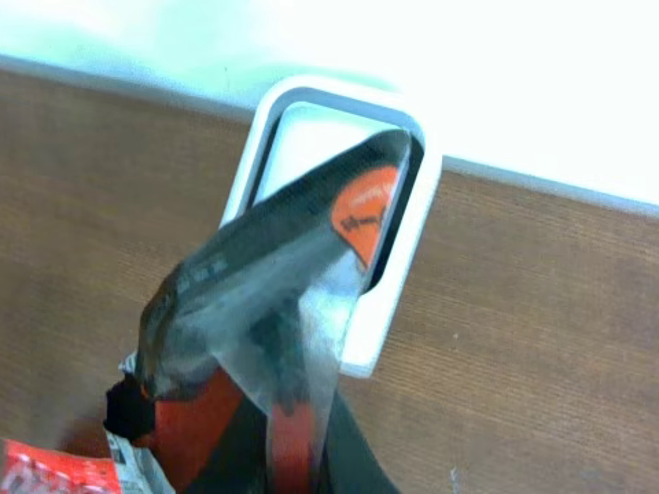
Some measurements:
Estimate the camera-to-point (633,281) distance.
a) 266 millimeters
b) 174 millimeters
a
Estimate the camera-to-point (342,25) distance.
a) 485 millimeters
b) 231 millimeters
b
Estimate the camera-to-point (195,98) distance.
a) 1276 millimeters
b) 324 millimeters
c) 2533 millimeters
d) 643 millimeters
b
